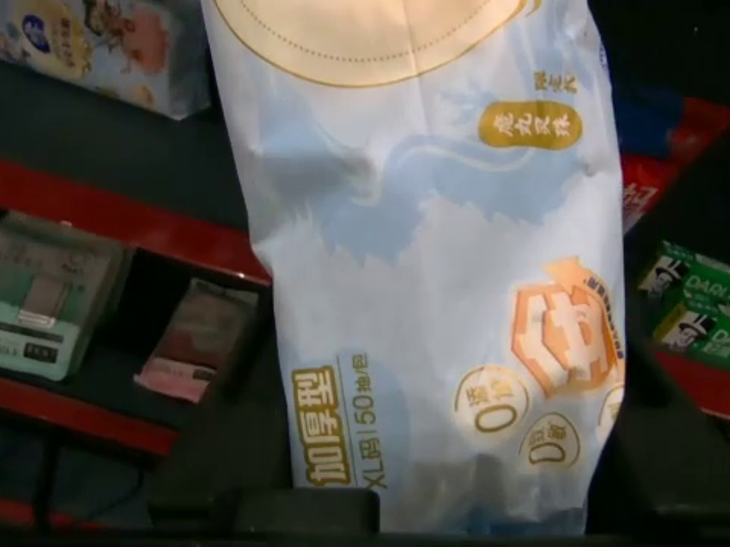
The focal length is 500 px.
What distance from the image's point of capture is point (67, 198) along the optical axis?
0.427 m

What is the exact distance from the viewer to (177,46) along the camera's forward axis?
0.489m

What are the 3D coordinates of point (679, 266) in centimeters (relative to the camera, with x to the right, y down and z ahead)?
(27.6, -0.6, 42.9)

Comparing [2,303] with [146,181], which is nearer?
[146,181]

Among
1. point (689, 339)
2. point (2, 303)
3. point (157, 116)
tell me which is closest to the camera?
point (689, 339)

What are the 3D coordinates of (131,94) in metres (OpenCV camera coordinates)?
(-0.236, -0.181, 0.514)

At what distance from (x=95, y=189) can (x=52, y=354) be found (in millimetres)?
435

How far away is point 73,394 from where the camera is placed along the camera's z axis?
75.0cm

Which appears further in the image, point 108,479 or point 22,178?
point 108,479

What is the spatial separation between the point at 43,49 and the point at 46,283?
38.0 centimetres

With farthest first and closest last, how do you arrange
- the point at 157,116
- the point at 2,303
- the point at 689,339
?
the point at 2,303 → the point at 157,116 → the point at 689,339

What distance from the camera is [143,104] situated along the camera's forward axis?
1.693 ft

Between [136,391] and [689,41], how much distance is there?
856 millimetres

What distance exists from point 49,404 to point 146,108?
20.00 inches

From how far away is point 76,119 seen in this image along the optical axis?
1.625 feet

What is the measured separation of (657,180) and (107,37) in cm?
50.7

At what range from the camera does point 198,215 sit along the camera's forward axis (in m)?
0.426

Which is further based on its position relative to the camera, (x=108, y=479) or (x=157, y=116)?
(x=108, y=479)

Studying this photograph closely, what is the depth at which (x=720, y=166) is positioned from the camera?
603 millimetres

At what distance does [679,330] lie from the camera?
15.34 inches

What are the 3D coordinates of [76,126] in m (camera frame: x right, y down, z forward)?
(-0.276, -0.141, 0.488)

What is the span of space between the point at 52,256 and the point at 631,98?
2.606ft

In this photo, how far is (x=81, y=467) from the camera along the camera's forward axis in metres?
1.030
